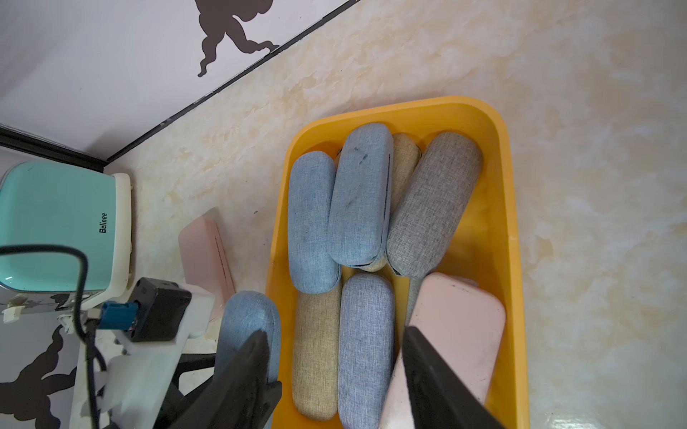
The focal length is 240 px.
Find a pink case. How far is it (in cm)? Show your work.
Pixel: (204, 258)
Edges: (184, 274), (226, 262)
Size in pixels = sqrt((226 - 184)**2 + (274 - 262)**2) = 44 px
Real size ~ 7.9 cm
Distance from the camera = focal length * real size / size in pixels = 240 * 7.9 / 44 = 43.1 cm
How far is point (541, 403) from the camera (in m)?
0.228
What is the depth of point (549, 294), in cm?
24.3
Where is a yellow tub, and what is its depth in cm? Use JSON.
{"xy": [483, 256], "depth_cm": 26.2}
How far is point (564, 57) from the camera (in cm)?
28.5
